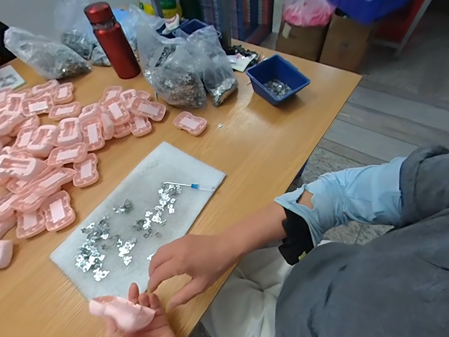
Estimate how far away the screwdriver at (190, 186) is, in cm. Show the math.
Edge pixels: (164, 181), (215, 190)
Actual size across the view ≈ 11.4 cm
Size in the image = √((215 - 164)² + (190 - 181)²) = 52 px
Focal length ≈ 210 px
Depth = focal length × actual size / size in the image = 210 × 11.4 / 52 = 46.0 cm
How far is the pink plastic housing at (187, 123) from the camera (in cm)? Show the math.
Edge pixels: (176, 116), (204, 129)
Actual size across the view ≈ 8.5 cm
Size in the image = √((204 - 176)² + (129 - 116)²) = 31 px
Depth = focal length × actual size / size in the image = 210 × 8.5 / 31 = 57.6 cm
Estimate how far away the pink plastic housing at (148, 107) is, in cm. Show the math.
Edge pixels: (131, 104), (165, 114)
Actual size across the view ≈ 9.9 cm
Size in the image = √((165 - 131)² + (114 - 104)²) = 35 px
Depth = focal length × actual size / size in the image = 210 × 9.9 / 35 = 59.4 cm
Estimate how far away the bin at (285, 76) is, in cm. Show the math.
Edge pixels: (255, 92), (295, 66)
Actual size across the view ≈ 13.4 cm
Size in the image = √((295 - 255)² + (92 - 66)²) = 48 px
Depth = focal length × actual size / size in the image = 210 × 13.4 / 48 = 58.6 cm
